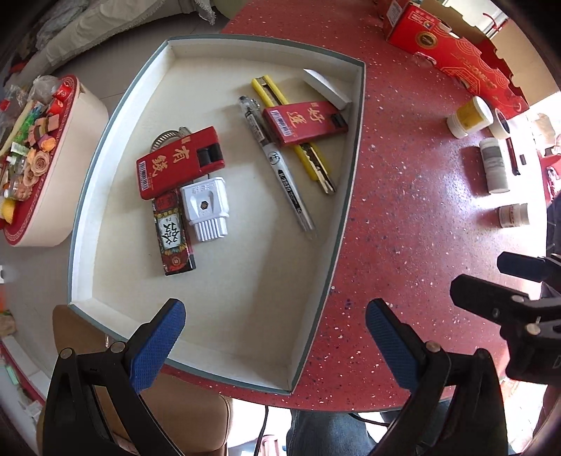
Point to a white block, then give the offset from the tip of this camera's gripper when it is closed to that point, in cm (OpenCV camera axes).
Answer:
(326, 88), offset (4.3, -16.2, 1.5)

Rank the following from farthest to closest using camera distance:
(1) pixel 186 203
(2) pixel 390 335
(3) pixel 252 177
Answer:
(3) pixel 252 177 → (1) pixel 186 203 → (2) pixel 390 335

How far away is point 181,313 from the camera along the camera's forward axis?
10.2cm

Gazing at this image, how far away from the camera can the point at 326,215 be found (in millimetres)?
161

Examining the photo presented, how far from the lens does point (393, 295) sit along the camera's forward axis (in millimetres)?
167

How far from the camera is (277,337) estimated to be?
0.158m

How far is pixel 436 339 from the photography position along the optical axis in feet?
0.547

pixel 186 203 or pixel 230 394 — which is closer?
pixel 186 203

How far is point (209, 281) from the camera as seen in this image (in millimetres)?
157

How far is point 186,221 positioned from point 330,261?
108mm

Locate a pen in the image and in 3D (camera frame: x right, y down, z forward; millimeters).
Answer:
[280,168], at (4, -51, 151)

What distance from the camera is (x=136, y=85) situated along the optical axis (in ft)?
0.432

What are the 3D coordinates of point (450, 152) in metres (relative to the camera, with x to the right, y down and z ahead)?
(0.203, -0.100, 0.172)

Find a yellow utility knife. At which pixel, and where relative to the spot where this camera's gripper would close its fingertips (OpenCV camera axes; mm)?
(308, 158), offset (26, -97, 26)

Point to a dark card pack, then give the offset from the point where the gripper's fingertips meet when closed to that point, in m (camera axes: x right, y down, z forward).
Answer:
[172,235], offset (-0.074, -0.038, 0.014)

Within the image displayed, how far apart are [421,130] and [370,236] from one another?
14.1 cm

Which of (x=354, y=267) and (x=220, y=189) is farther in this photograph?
(x=354, y=267)

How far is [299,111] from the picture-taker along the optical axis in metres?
0.142

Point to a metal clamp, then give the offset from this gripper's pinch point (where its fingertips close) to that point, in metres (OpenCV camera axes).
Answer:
(164, 137), offset (-0.091, -0.119, 0.017)

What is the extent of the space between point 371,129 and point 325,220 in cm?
10.4

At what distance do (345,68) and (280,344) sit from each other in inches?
10.00

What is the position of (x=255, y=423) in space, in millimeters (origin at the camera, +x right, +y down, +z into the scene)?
(-36, 333, 283)

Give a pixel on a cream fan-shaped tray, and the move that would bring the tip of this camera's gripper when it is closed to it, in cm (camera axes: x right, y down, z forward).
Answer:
[224,344], offset (-4.1, 5.0, 2.6)
